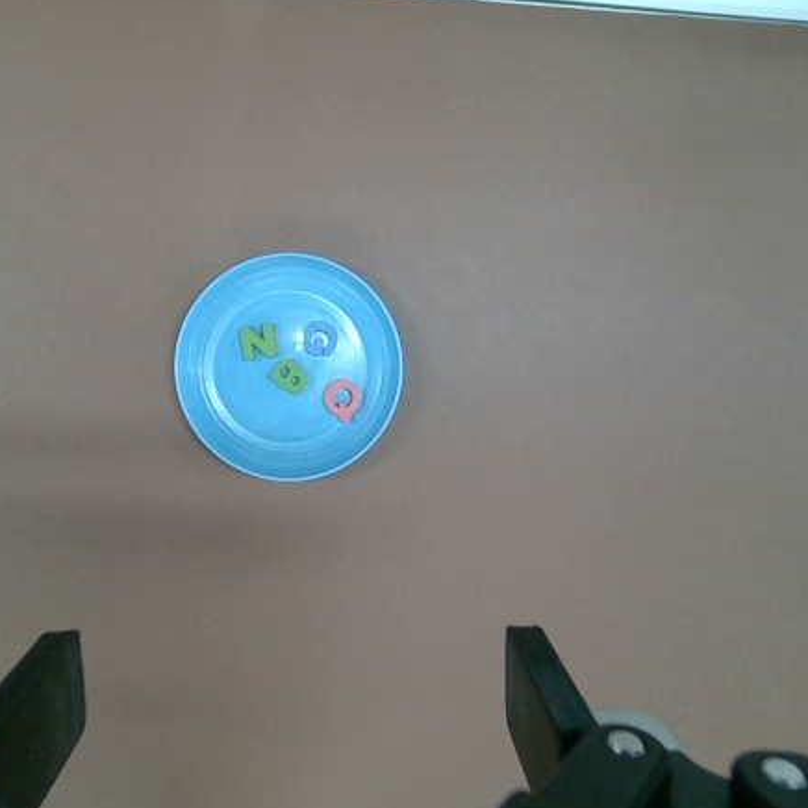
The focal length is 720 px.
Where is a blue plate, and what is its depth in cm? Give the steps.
Position in the image: (290, 349)
Opposite edges: (175, 367), (403, 367)
Apparent size = 403 - 175 = 228 px
Real size ~ 19.9 cm
Distance from the camera = focal length * real size / apparent size = 720 * 19.9 / 228 = 62.8 cm
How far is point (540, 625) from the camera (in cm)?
65.4
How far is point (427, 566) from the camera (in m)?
0.652
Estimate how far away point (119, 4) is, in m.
0.640
